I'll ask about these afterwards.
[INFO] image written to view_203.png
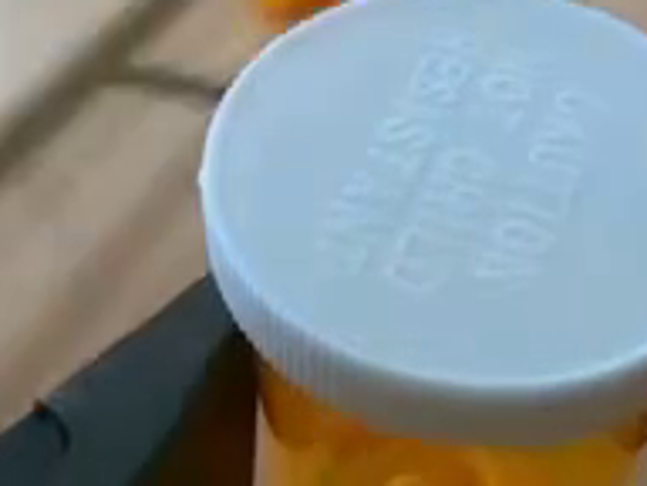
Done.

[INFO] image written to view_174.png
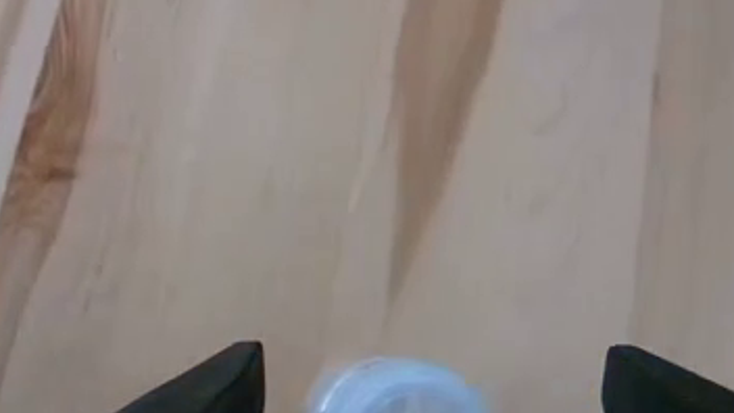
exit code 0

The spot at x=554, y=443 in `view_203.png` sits 8.2 centimetres from the camera.
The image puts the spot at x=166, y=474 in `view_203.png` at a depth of 7.0 centimetres.
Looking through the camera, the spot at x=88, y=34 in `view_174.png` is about 19.7 centimetres away.
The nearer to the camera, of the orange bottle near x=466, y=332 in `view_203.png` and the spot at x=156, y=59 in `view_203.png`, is the orange bottle near x=466, y=332 in `view_203.png`.
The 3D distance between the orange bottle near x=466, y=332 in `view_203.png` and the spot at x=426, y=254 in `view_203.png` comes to 0.7 centimetres.
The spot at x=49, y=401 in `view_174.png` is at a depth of 17.7 centimetres.
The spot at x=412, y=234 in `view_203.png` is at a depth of 8.4 centimetres.
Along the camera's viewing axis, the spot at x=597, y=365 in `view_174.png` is 19.8 centimetres out.
